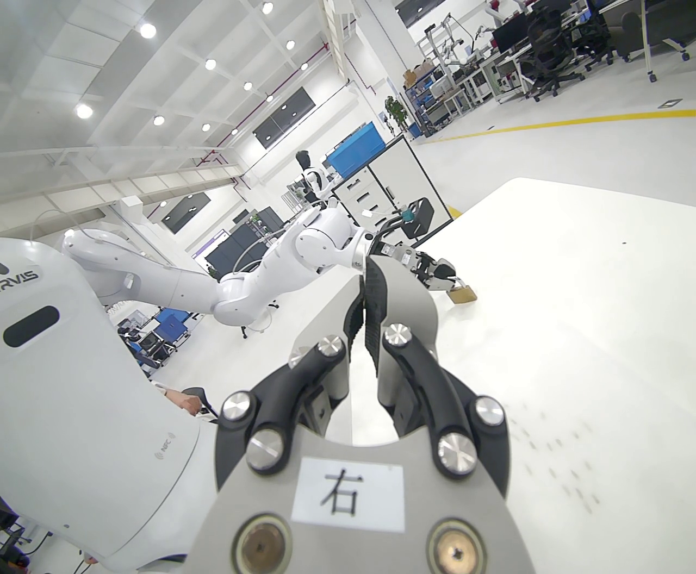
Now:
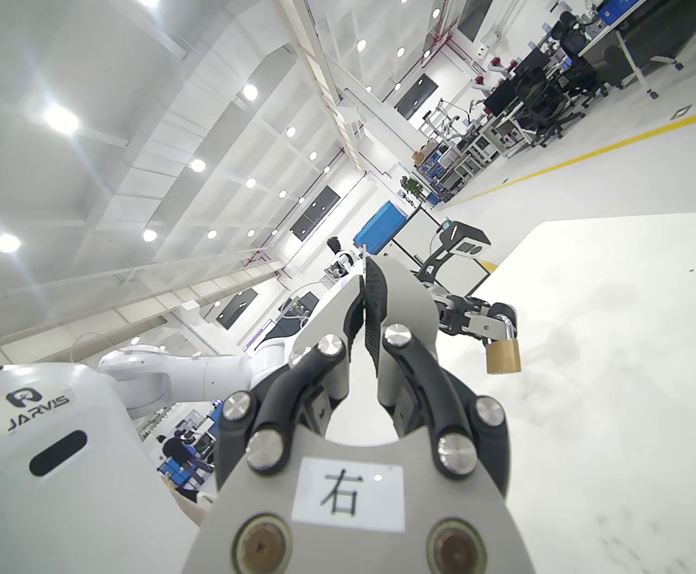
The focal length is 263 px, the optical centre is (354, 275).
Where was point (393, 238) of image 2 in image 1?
[369, 165]
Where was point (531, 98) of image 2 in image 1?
[540, 43]
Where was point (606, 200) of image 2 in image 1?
[572, 170]
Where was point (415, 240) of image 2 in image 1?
[390, 172]
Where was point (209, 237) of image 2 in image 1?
[155, 124]
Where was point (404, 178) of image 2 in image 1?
[390, 99]
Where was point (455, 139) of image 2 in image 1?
[453, 67]
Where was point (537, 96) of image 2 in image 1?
[546, 43]
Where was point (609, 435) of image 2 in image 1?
[524, 352]
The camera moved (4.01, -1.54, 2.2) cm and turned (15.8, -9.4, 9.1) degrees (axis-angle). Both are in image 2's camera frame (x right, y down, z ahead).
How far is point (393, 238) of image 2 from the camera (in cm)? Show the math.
Match in image 1: (369, 165)
Lens distortion: small
Corrected for the turn = (369, 165) rotated by (-15.8, 9.4, -9.1) degrees = (399, 238)
Shift in x = 399 - 393 = 6 px, too small to triangulate
Estimated depth ≈ 243.9 cm
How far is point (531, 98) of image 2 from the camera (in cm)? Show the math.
Match in image 1: (540, 43)
Lens distortion: too large to triangulate
Estimated depth ≈ 346.6 cm
